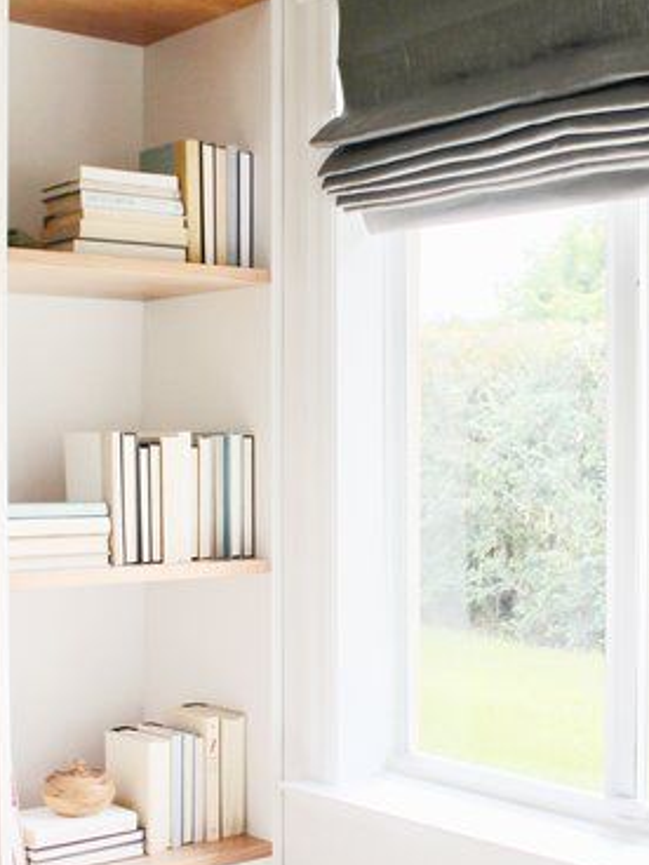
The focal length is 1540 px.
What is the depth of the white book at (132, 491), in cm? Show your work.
Edge pixels: (131, 433), (136, 563)
Actual size ≈ 22.8 cm
Size in pixels = √((136 − 131)² + (563 − 433)²) = 130 px
Depth = focal length × actual size ÷ size in pixels = 1540 × 22.8 ÷ 130 = 270.1 cm
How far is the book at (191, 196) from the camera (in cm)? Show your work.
Edge pixels: (185, 139), (189, 262)
Actual size ≈ 22.0 cm
Size in pixels = √((189 − 185)² + (262 − 139)²) = 123 px
Depth = focal length × actual size ÷ size in pixels = 1540 × 22.0 ÷ 123 = 275.4 cm
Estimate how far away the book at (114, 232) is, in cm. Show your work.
Edge pixels: (41, 226), (187, 236)
Actual size ≈ 25.6 cm
Size in pixels = √((187 − 41)² + (236 − 226)²) = 146 px
Depth = focal length × actual size ÷ size in pixels = 1540 × 25.6 ÷ 146 = 270.0 cm
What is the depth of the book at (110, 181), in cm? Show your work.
Edge pixels: (42, 187), (180, 187)
Actual size ≈ 24.1 cm
Size in pixels = 180 − 42 = 138 px
Depth = focal length × actual size ÷ size in pixels = 1540 × 24.1 ÷ 138 = 268.9 cm
